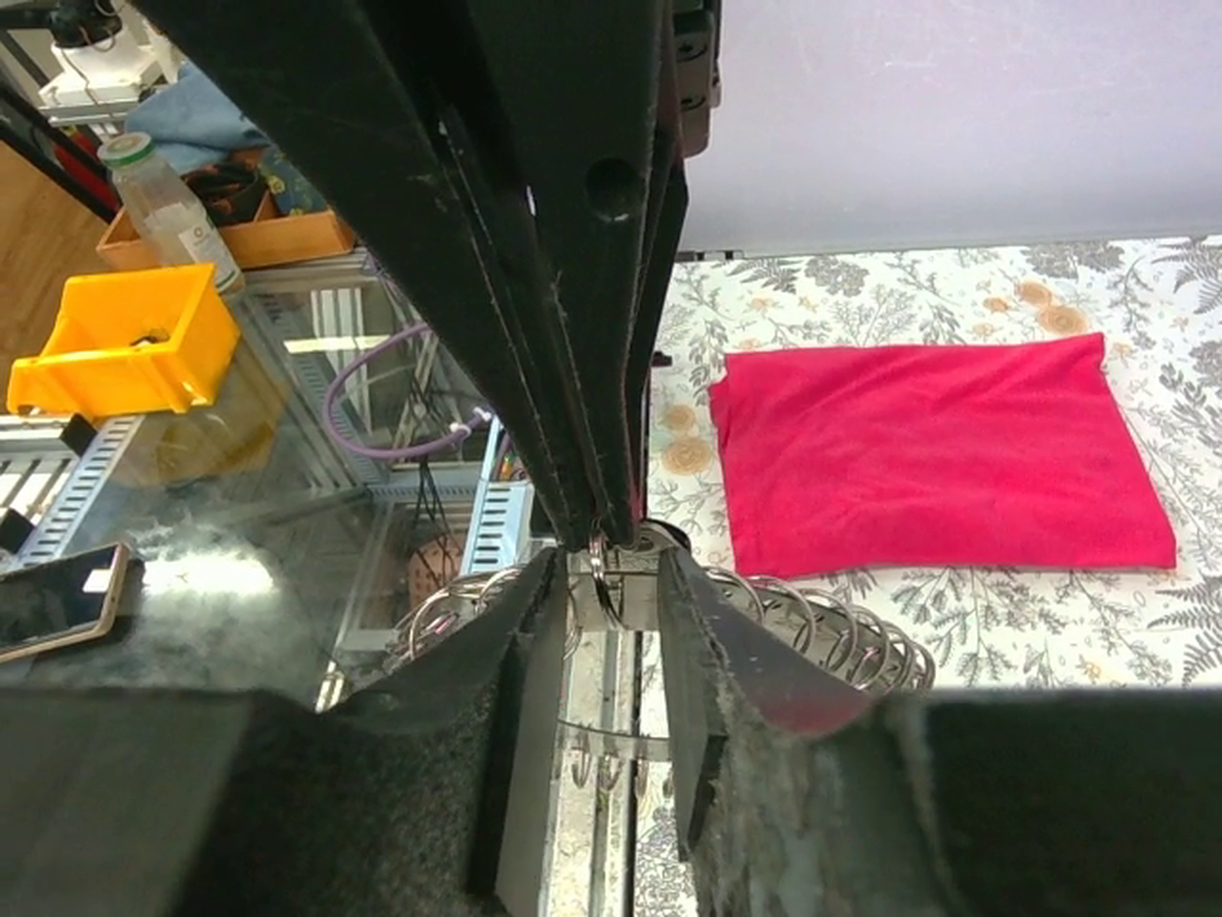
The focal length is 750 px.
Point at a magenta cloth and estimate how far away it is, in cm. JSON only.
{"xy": [913, 457], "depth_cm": 54.6}
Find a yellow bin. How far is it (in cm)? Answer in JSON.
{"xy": [146, 316], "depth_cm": 71.8}
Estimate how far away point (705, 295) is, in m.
0.715
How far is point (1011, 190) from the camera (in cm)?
74.4
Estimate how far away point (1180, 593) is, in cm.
47.6
